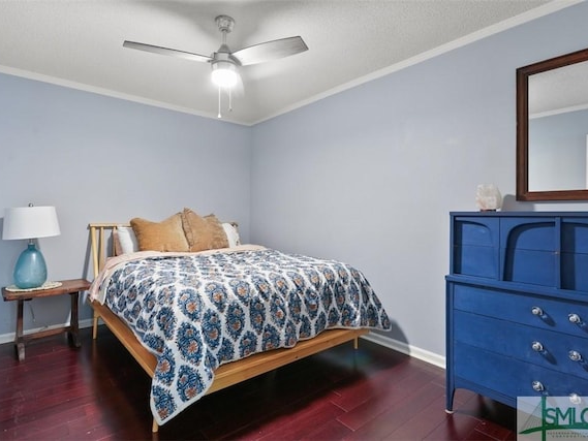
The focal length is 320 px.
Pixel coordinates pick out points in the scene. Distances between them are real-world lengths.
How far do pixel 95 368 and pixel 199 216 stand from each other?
187 cm

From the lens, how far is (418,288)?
2755 mm

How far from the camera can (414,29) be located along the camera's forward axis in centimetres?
236

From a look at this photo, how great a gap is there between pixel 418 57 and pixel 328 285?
2.04m

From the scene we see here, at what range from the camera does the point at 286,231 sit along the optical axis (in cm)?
409

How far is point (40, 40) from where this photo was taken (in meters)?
2.50

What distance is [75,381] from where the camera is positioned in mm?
2290

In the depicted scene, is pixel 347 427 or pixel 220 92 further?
pixel 220 92

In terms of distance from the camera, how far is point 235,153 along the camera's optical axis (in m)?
4.54

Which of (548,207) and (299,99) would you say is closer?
(548,207)

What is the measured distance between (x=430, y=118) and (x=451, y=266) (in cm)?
131

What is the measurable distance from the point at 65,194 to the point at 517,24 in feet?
13.4

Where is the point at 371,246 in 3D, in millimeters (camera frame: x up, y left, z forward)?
(-246, -739, 3097)

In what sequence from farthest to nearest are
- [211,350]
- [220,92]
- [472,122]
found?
1. [220,92]
2. [472,122]
3. [211,350]

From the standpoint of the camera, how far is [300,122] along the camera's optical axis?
12.8 feet

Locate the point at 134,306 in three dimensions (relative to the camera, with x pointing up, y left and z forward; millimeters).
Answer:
(-567, 1052, 2144)

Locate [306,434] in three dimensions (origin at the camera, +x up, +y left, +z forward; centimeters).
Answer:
(-117, -7, 177)

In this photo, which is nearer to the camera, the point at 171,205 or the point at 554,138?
the point at 554,138

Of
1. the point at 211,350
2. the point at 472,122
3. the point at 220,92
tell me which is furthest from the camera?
the point at 220,92

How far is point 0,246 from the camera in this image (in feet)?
9.67

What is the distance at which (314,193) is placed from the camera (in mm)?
3700

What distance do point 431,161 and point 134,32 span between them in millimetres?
2474

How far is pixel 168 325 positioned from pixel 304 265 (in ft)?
3.73
